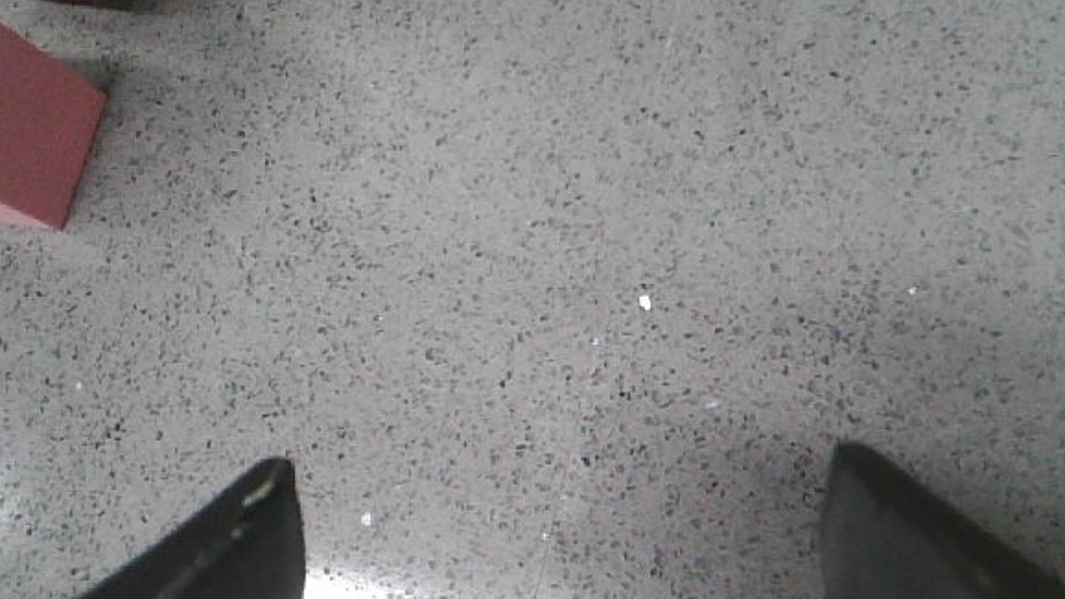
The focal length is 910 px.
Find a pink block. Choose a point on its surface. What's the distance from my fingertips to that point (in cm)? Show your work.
Where the fingertips would meet: pixel (583, 521), depth: about 11.7 cm
Pink block: pixel (39, 113), depth: about 34.1 cm
Forward = object depth - fingertip depth = 34.1 - 11.7 = 22.4 cm
Right of the fingertips: about -19.6 cm
Down from the fingertips: about -9.1 cm
Total distance = sqrt(forward^2 + right^2 + down^2) = sqrt(22.4^2 + (-19.6)^2 + (-9.1)^2) = 31.1 cm
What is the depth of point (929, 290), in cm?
28.5
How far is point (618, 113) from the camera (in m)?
0.326
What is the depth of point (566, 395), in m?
0.299
